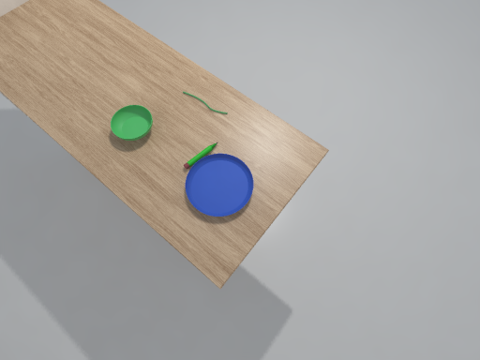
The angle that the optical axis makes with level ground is 67 deg.
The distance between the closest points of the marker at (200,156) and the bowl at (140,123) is 7 inches.
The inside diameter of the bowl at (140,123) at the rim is 5 inches.
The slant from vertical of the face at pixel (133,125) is 90 deg.
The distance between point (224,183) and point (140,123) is 15 inches.
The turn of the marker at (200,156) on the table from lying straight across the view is 42 deg.
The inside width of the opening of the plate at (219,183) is 8 inches.
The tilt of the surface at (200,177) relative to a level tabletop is 0 deg.
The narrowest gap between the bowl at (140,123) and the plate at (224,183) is 8 inches.
